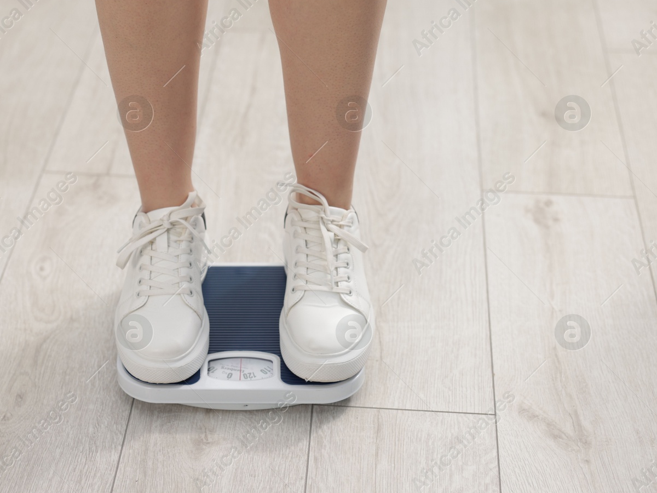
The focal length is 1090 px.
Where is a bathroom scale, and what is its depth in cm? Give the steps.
Pixel: (241, 351)
Endpoints: (120, 386), (362, 370)
Apparent size = √((362 − 120)² + (386 − 370)²) = 243 px
Real size ≈ 26.3 cm
Depth = focal length × real size / apparent size = 1090 × 26.3 / 243 = 118.0 cm
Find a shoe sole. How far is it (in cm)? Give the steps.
Pixel: (322, 361)
Endpoints: (282, 353), (366, 363)
Apparent size = √((366 − 282)² + (363 − 353)²) = 85 px
Real size ≈ 8.9 cm
Depth = focal length × real size / apparent size = 1090 × 8.9 / 85 = 114.1 cm
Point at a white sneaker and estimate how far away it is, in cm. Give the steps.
Pixel: (324, 291)
Endpoints: (316, 191), (330, 380)
Apparent size = √((330 − 316)² + (380 − 191)²) = 190 px
Real size ≈ 20.4 cm
Depth = focal length × real size / apparent size = 1090 × 20.4 / 190 = 117.0 cm
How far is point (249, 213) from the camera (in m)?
1.40
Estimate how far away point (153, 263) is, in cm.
119.9
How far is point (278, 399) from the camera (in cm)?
115.9
